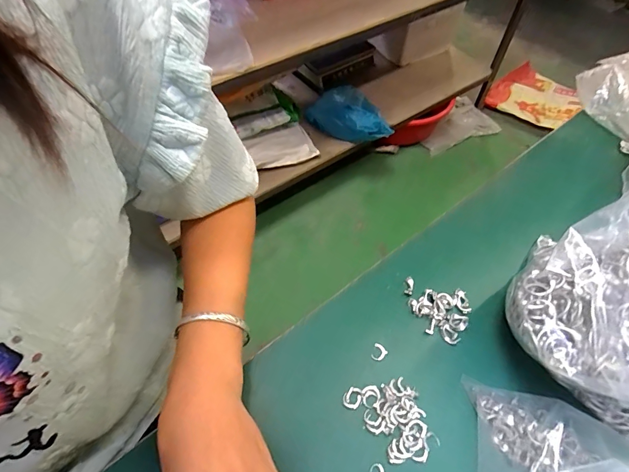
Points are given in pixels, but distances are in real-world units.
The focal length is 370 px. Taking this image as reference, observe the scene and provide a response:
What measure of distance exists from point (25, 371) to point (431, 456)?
0.272m

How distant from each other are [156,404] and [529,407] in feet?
1.183

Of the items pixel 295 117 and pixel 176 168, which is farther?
pixel 295 117

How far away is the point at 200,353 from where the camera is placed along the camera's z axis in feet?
0.889

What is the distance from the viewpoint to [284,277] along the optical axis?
123.9 cm

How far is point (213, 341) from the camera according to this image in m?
0.281

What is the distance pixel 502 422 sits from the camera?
0.292 m

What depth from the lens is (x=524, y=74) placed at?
1.738 meters

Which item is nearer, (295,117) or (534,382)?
(534,382)

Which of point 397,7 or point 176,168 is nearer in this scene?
point 176,168

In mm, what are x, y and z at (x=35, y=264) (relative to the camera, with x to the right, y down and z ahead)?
(-126, 13, 168)

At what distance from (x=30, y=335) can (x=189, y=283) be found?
139 mm

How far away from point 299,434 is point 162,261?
21.5cm

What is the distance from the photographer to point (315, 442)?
292 mm

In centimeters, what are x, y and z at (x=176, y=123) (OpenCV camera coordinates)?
(-8.3, -6.8, 22.4)

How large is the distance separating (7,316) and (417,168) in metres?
1.441

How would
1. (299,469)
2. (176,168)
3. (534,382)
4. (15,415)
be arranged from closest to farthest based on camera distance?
(15,415) < (176,168) < (299,469) < (534,382)

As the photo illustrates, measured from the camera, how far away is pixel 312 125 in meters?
1.302

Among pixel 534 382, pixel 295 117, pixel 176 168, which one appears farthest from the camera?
pixel 295 117

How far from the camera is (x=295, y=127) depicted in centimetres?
125.7

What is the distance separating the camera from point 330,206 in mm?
1315

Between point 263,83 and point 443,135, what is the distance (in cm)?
82.4

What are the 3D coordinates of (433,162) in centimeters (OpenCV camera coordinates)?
(47.4, -29.3, 148.5)
